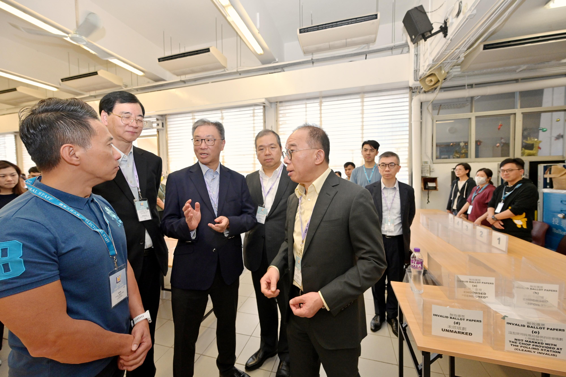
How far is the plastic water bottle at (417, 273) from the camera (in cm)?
178.9
